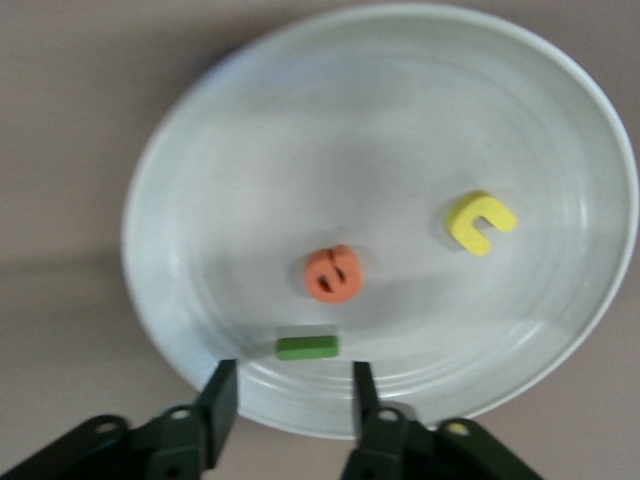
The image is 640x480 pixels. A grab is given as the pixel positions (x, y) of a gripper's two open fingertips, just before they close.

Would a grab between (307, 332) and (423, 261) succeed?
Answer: No

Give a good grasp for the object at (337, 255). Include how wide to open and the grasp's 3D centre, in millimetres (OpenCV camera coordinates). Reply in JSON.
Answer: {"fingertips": [[282, 273], [385, 269]], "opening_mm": 47, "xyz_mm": [5, 14, 176]}

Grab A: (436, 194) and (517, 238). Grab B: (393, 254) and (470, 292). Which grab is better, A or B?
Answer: A

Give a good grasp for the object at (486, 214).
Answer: [[440, 248], [515, 187]]

